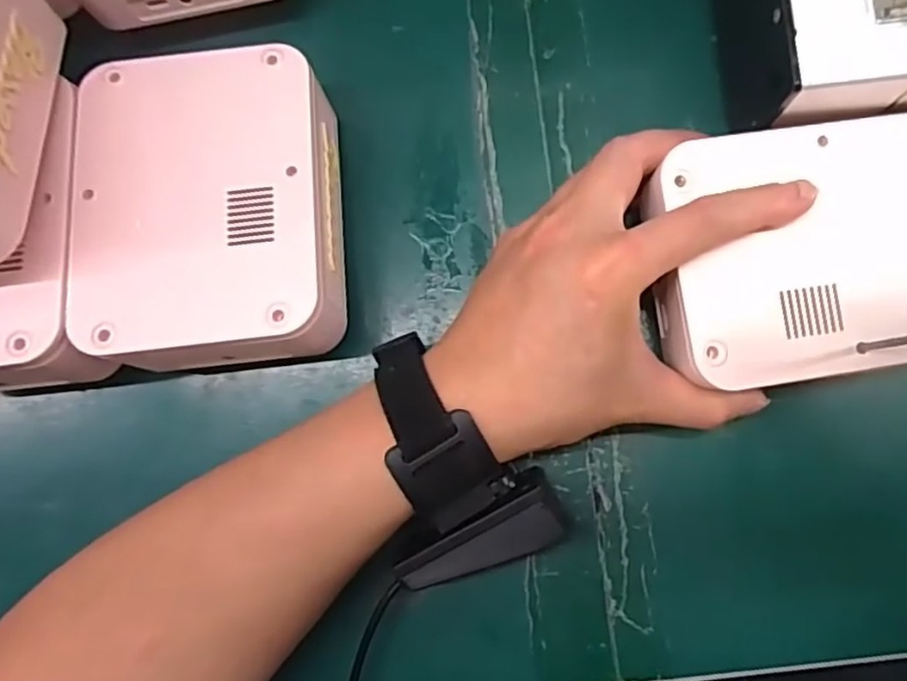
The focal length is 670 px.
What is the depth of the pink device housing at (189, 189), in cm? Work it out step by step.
Edges: (207, 51), (205, 369)
Actual span: about 13.9 cm
Span in pixels = sqrt((207 - 205)^2 + (369 - 51)^2) = 318 px
Depth = focal length * actual span / span in pixels = 670 * 13.9 / 318 = 29.3 cm
